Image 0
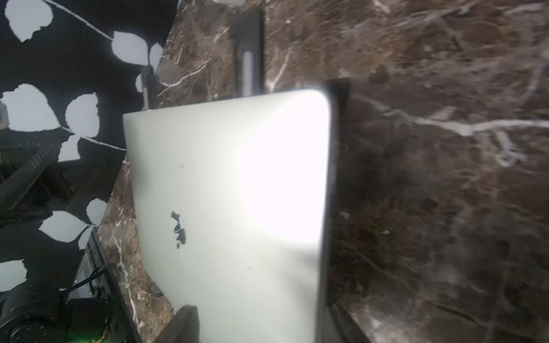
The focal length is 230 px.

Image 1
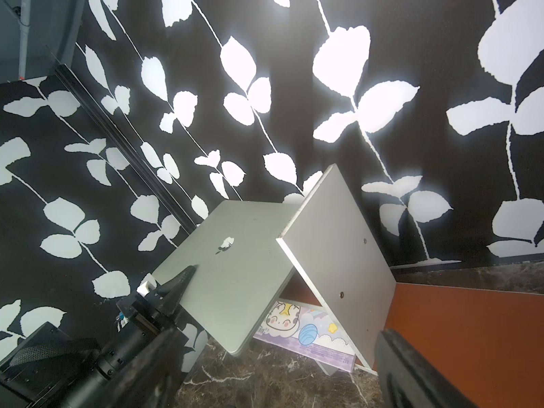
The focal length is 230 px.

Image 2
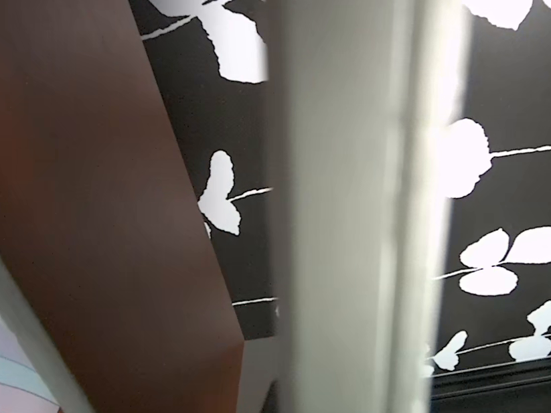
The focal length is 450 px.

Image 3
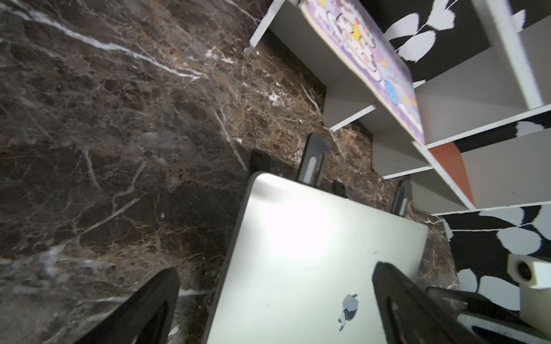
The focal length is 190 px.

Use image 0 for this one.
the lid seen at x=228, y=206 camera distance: 150mm.
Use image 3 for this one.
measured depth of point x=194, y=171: 218mm.
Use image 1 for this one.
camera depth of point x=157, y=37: 536mm.
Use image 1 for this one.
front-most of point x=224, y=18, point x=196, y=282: Point x=196, y=282.
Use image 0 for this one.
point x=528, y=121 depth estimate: 139mm.
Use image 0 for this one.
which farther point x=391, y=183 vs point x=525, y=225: Point x=391, y=183.
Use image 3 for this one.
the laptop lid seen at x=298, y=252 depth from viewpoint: 162mm.
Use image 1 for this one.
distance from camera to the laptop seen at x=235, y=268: 318mm.
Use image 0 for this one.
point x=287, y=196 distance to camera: 115mm.
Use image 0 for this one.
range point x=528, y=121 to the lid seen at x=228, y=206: 177mm.
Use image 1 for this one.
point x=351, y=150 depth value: 476mm.
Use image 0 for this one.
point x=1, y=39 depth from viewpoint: 436mm.
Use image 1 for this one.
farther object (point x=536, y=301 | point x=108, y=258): Point x=108, y=258.
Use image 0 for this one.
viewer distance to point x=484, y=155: 145mm.
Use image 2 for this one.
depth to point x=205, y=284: 297mm.
